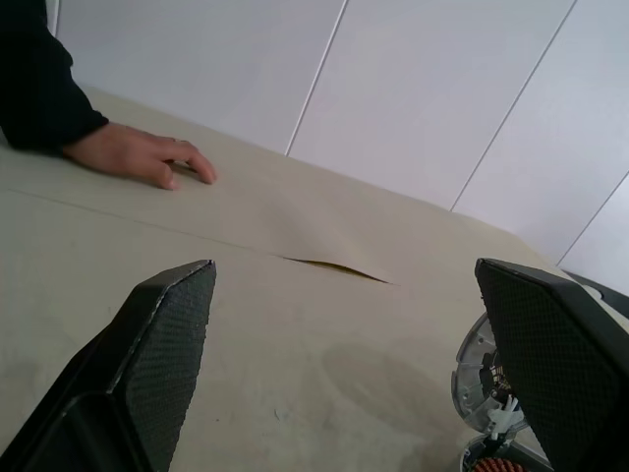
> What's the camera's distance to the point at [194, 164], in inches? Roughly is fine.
17 in
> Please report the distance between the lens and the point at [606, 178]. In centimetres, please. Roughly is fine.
90 cm
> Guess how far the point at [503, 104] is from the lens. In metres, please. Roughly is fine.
0.76 m
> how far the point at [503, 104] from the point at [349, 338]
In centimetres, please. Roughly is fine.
66 cm
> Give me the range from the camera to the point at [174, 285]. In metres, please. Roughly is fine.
0.08 m
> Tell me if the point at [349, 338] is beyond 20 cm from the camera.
yep
